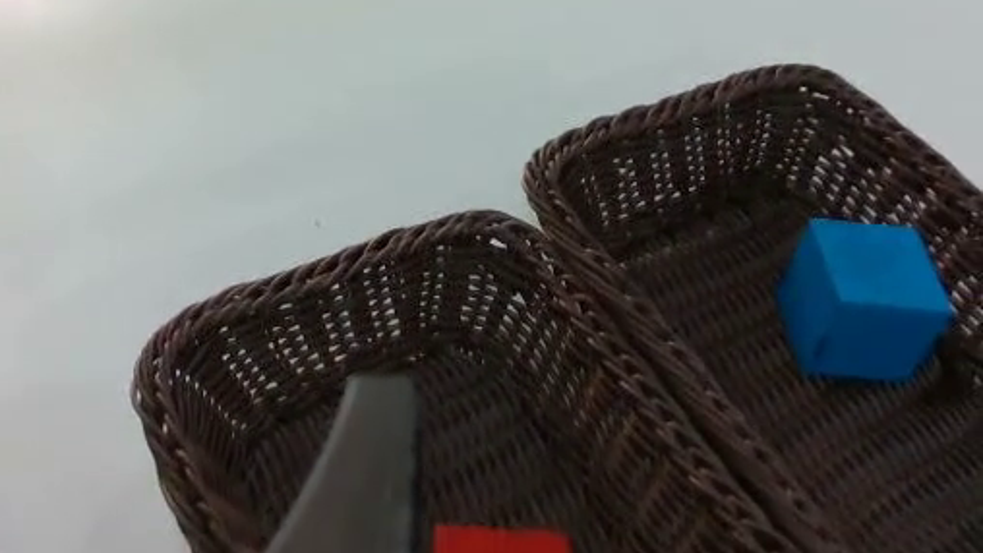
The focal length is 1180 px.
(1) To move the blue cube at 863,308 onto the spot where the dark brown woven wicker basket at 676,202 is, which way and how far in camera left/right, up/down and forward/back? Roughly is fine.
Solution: 51 millimeters left, then 39 millimeters up, then 101 millimeters forward.
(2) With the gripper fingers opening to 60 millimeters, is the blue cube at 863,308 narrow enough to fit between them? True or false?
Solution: False.
